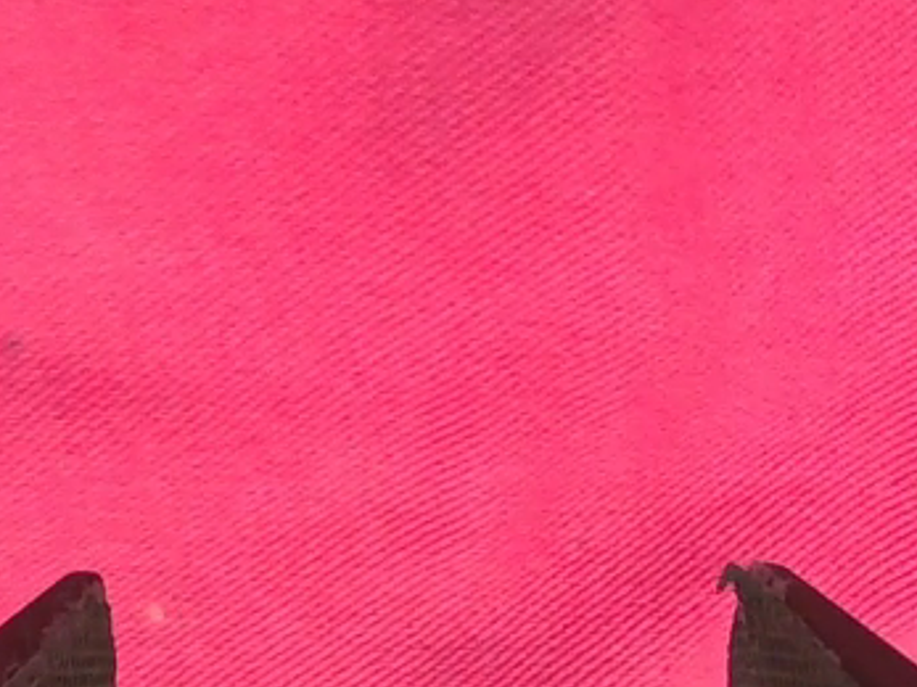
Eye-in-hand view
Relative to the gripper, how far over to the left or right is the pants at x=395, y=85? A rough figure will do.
left by 3 mm
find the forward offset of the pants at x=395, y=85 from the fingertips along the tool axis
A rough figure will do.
around 53 mm
